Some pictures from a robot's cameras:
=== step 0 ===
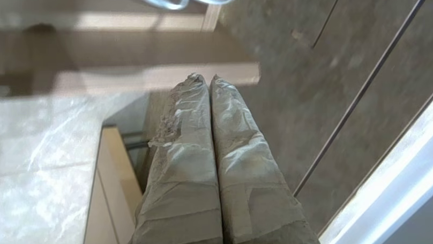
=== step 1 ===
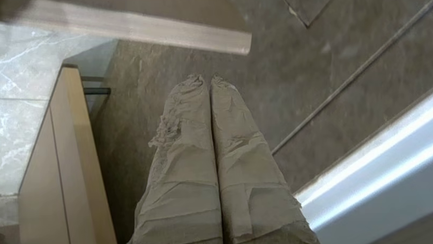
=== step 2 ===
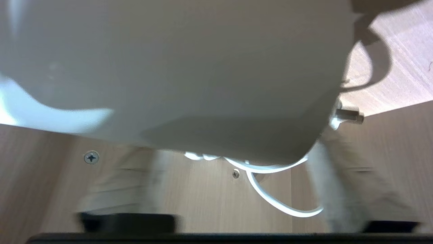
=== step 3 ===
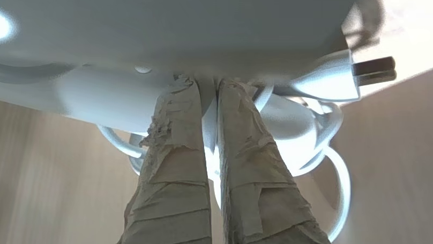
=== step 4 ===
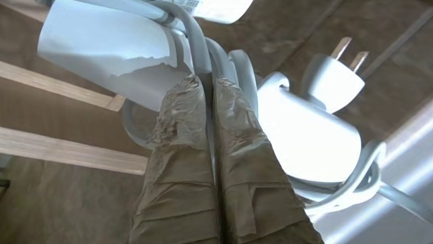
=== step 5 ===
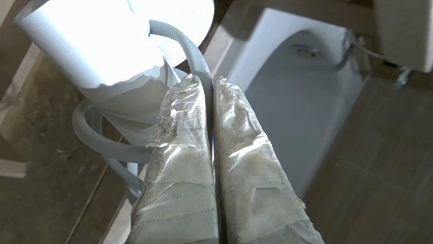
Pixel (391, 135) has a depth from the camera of 1152 mm.
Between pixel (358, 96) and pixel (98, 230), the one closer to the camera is pixel (98, 230).
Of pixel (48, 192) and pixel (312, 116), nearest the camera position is pixel (48, 192).
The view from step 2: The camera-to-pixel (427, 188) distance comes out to 203 mm.
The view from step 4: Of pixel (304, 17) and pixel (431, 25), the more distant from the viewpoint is pixel (304, 17).
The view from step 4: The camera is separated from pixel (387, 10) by 360 mm.
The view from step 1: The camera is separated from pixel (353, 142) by 378 mm.
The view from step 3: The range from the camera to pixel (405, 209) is 284 mm.
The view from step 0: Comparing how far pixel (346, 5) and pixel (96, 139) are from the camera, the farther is pixel (96, 139).
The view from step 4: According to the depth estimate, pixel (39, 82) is 359 mm from the camera.
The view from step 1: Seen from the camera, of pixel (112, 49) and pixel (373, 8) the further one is pixel (112, 49).
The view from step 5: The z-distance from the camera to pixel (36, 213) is 574 mm.
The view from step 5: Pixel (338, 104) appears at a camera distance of 1112 mm.
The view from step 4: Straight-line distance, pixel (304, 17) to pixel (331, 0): 34 mm.
